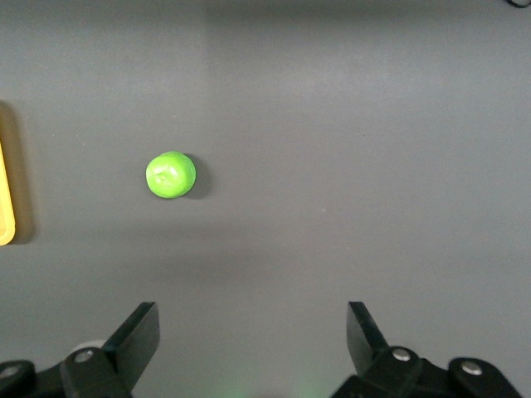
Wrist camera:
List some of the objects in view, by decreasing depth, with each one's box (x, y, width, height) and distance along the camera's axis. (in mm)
- yellow plastic tray: [0, 144, 15, 101], 573 mm
- green apple: [146, 151, 50, 47], 503 mm

